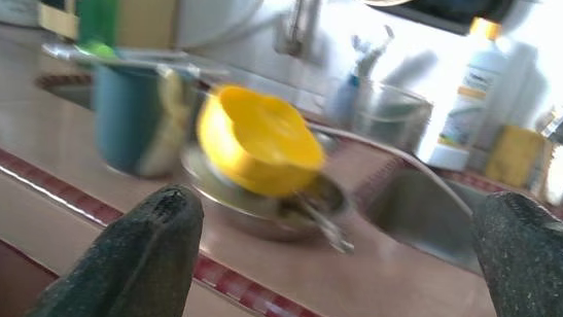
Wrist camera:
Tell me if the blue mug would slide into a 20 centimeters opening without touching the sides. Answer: Yes
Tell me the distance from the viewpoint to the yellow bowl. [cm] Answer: 36.8 centimeters
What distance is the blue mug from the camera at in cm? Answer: 32.8 centimeters
